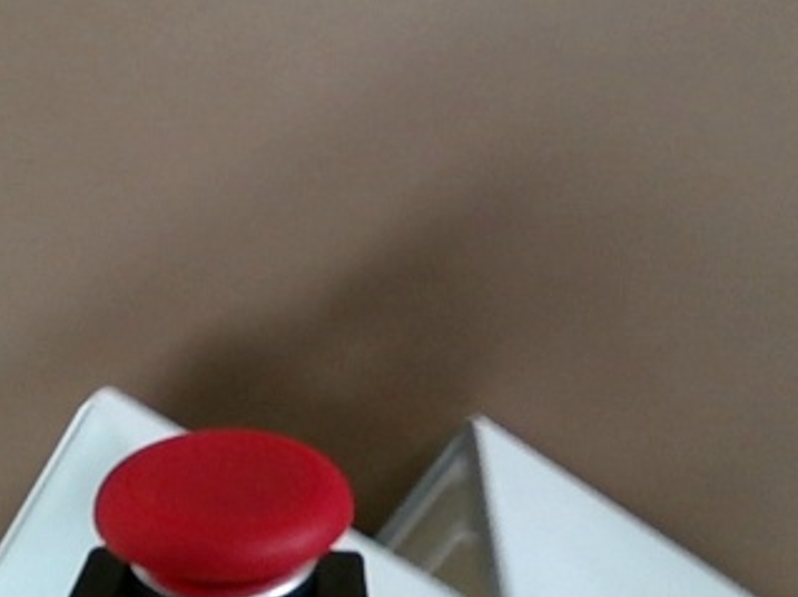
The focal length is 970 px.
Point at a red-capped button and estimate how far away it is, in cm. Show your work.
Pixel: (224, 512)
Endpoints: (96, 515), (352, 515)
Apparent size = 352 - 96 = 256 px
Physical size ≈ 3.8 cm
Distance = focal length · physical size / apparent size = 970 · 3.8 / 256 = 14.4 cm
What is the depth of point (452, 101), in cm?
44.0
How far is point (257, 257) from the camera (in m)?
0.471
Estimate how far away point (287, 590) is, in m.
0.136
